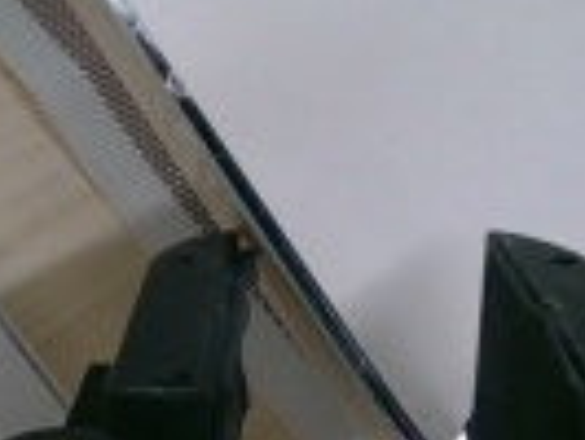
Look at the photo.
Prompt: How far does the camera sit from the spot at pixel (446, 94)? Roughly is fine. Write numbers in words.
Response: one hundred forty-nine millimetres

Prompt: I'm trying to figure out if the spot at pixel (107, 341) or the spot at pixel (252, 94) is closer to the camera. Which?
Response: the spot at pixel (252, 94)

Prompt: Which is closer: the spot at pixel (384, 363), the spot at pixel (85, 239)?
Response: the spot at pixel (384, 363)

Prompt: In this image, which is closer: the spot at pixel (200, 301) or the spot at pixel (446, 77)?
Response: the spot at pixel (200, 301)

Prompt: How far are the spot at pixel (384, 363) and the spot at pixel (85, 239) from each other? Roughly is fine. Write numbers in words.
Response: one hundred ten millimetres

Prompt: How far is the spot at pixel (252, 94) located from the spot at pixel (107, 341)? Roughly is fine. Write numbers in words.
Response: ninety millimetres

